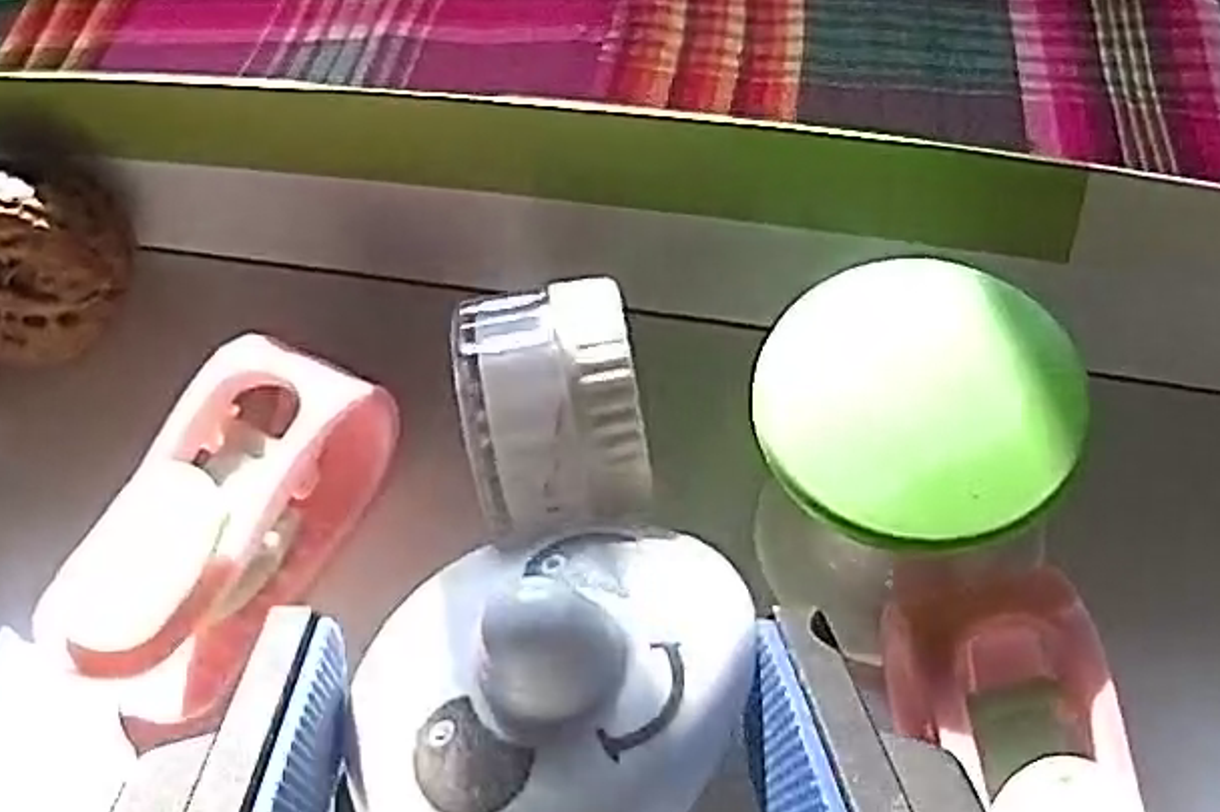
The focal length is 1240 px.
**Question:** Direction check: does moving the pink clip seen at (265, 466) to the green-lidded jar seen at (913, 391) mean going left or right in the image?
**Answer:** right

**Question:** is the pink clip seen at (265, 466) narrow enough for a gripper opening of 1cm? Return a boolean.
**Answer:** false

